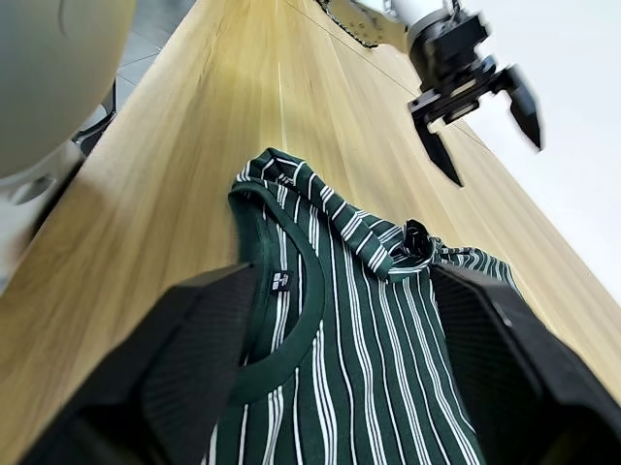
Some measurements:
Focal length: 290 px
<question>How big is the depth gap between pixel (353, 241) and pixel (212, 378)?</question>
<answer>about 0.201 m</answer>
<question>Relative to the camera, is pixel (212, 15) nearer than pixel (295, 216)?</question>
<answer>no</answer>
<question>Guess how far pixel (516, 262) is from the lens.</question>
<answer>about 0.501 m</answer>
<question>Please report the distance between the lens and pixel (473, 39).</question>
<answer>about 0.224 m</answer>
<question>Give me the depth of pixel (354, 161).</question>
<answer>about 0.403 m</answer>
<question>How far are pixel (516, 262) and pixel (473, 39) from each other?</question>
<answer>about 0.396 m</answer>
<question>How far off is pixel (212, 15) from pixel (212, 378)?</question>
<answer>about 0.527 m</answer>
